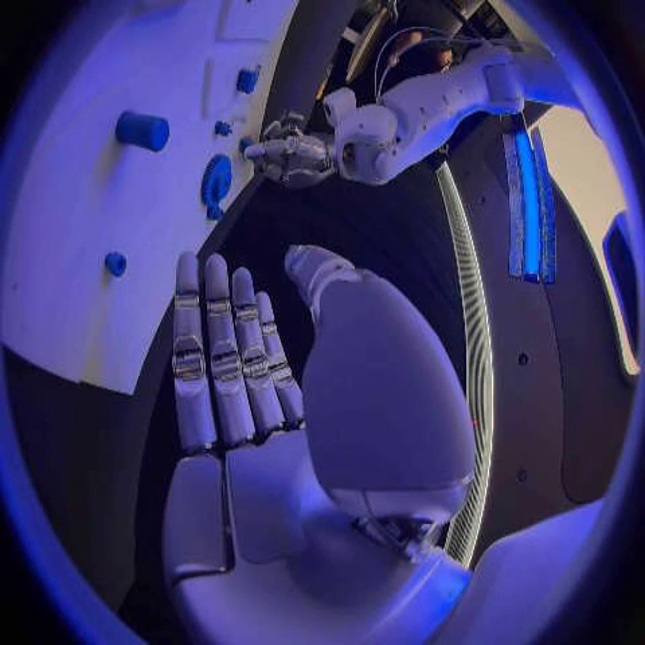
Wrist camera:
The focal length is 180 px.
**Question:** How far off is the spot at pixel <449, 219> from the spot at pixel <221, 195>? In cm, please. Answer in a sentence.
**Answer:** Between the spot at pixel <221, 195> and the spot at pixel <449, 219>, the distance is 253 cm.

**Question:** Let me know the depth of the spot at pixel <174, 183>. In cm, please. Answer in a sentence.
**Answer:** The camera sees the spot at pixel <174, 183> at a depth of 13 cm.

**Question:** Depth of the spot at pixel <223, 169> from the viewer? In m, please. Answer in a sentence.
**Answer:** Seen from the camera, the spot at pixel <223, 169> lies at a depth of 0.19 m.

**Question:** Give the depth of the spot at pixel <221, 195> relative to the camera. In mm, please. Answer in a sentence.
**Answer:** From the viewpoint of this photo, the spot at pixel <221, 195> is 210 mm away.

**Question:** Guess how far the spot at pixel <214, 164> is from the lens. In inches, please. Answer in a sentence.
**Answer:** Along the camera's viewing axis, the spot at pixel <214, 164> is 7 in out.

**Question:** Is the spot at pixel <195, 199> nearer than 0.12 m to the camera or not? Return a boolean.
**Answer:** False

